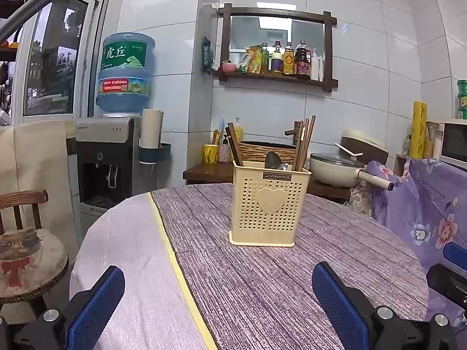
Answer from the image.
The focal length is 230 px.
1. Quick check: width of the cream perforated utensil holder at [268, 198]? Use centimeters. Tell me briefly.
The cream perforated utensil holder at [268, 198]: about 13.3 cm.
